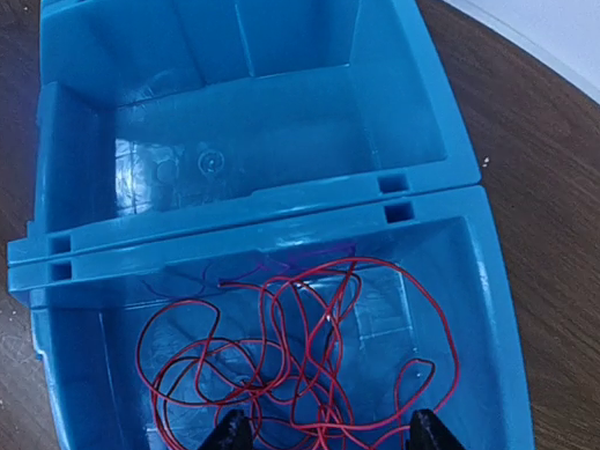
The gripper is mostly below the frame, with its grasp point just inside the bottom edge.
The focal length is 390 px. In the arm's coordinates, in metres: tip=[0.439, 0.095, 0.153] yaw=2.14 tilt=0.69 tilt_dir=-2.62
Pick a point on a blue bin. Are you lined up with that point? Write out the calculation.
Blue bin: pixel (229, 88)
Spot straight below the gripper: (320, 375)
Error right in the picture ≈ -0.064 m
Error up in the picture ≈ 0.199 m
Picture right, in the arm's axes = (cos(yaw), sin(yaw)) = (cos(2.14), sin(2.14)) = (-0.539, 0.842)
Picture up, in the arm's axes = (-sin(yaw), cos(yaw)) = (-0.842, -0.539)
Move = error right × picture right + error up × picture up = -0.064 × (-0.539, 0.842) + 0.199 × (-0.842, -0.539) = (-0.133, -0.161) m
Goal = tip + move = (0.439, 0.095) + (-0.133, -0.161) = (0.306, -0.066) m
Length of the move = √((-0.133)² + (-0.161)²) = 0.209 m
Lined up (within 0.02 m)? 0.209 ≥ 0.02, so no
